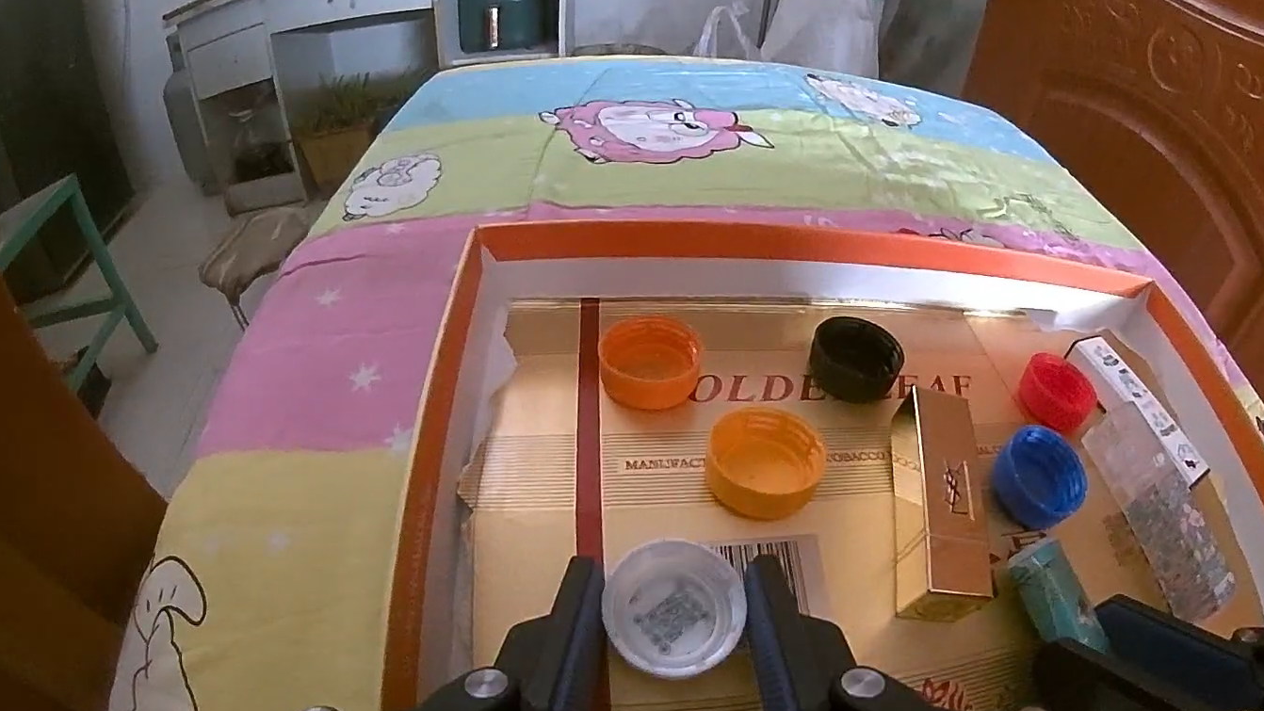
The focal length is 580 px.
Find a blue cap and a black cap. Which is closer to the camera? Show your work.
Blue cap: at (1038, 473), depth ≈ 14.9 cm
Black cap: at (854, 358), depth ≈ 18.2 cm
Depths: 14.9 < 18.2
Closer to the camera: blue cap
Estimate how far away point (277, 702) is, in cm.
10.2
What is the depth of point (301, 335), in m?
0.177
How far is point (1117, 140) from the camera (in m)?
0.513
